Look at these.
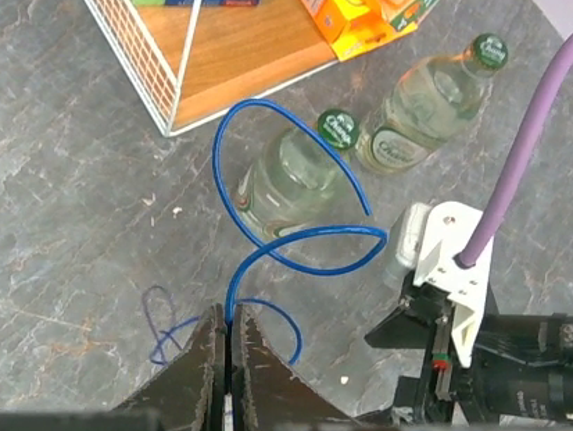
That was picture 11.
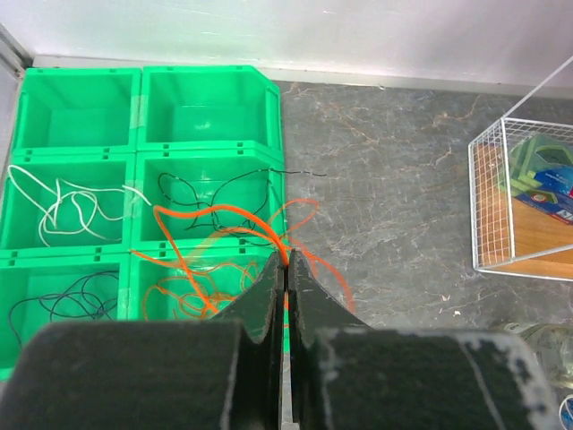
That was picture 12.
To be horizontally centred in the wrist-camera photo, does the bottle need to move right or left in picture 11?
Left
